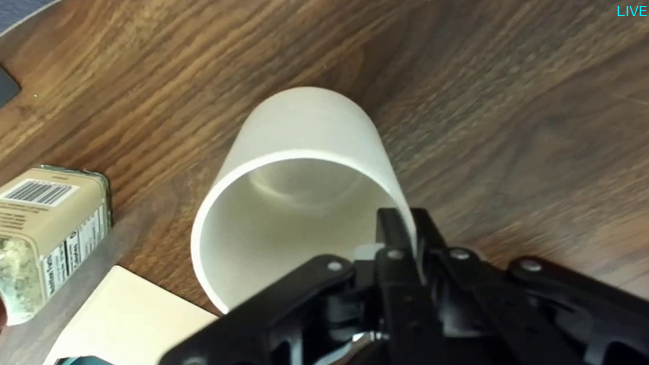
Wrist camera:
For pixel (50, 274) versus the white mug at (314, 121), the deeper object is pixel (50, 274).
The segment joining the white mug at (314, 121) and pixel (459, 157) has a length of 0.108 metres.
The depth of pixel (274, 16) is 0.212 metres.
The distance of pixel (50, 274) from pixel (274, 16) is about 0.163 metres.
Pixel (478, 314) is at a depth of 0.098 metres.
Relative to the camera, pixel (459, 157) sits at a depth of 0.242 metres.
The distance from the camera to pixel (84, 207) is 0.225 metres.
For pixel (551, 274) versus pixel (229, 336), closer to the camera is pixel (229, 336).
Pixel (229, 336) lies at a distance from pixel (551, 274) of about 0.086 metres.
